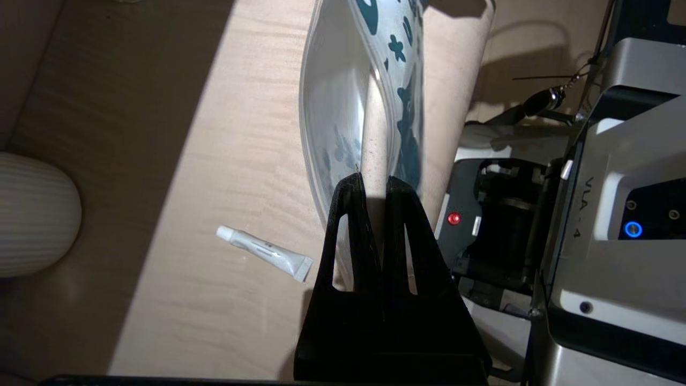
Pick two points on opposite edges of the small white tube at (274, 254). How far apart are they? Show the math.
Real size: about 7.4 cm
Edge pixels: (219, 227), (308, 271)
Size in pixels = sqrt((308 - 219)^2 + (271 - 227)^2) = 99 px
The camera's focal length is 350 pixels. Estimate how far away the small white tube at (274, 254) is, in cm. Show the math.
Depth = focal length * real size / size in pixels = 350 * 7.4 / 99 = 26.2 cm
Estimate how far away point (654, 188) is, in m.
0.336
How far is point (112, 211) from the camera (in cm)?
27.5
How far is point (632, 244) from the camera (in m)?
0.254
